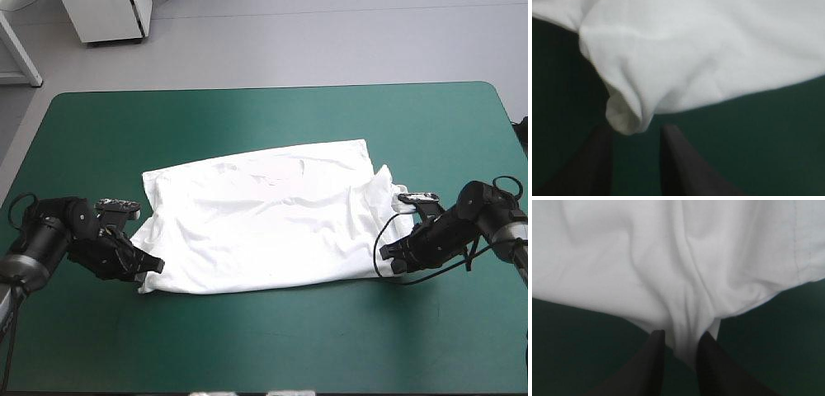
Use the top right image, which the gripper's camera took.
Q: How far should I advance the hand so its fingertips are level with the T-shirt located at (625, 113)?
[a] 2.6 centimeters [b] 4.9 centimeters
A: [b]
